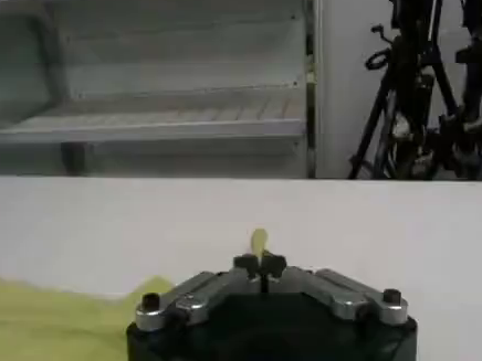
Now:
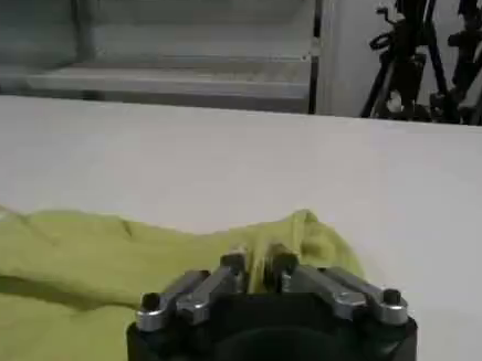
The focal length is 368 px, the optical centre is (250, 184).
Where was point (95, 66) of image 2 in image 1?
[67, 114]
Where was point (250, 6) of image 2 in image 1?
[233, 33]
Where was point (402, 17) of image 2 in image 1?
[399, 33]
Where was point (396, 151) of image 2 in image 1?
[452, 242]
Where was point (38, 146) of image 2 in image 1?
out of view
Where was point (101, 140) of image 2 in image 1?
[50, 249]
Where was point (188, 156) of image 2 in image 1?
[166, 274]
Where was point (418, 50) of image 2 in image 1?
[424, 71]
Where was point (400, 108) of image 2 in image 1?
[409, 136]
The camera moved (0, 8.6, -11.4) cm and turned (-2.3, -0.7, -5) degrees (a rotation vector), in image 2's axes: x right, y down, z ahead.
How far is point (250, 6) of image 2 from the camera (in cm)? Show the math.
Same point in image 1: (233, 33)
Lens distortion: small
With the camera's turn undone = (233, 33) rotated by (2.3, 0.7, 5) degrees = (251, 15)
Disparity in y = 15 - 6 = 9 px, too small to triangulate
Estimated depth ≈ 124.7 cm
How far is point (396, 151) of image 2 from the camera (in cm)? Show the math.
Same point in image 1: (452, 242)
Lens distortion: small
With the camera's turn undone = (452, 242) rotated by (2.3, 0.7, 5) degrees = (451, 245)
Disparity in y = 245 - 151 = 94 px
Pixels from centre = 245 - 184 = 61 px
Depth = (focal length × move down - pixels from centre × move ahead) / disparity = (368 × 8.6 - 61 × (-11.4)) / 94 = (3164.8 - (-695.4)) / 94 = 3860.2 / 94 = 41.1 cm
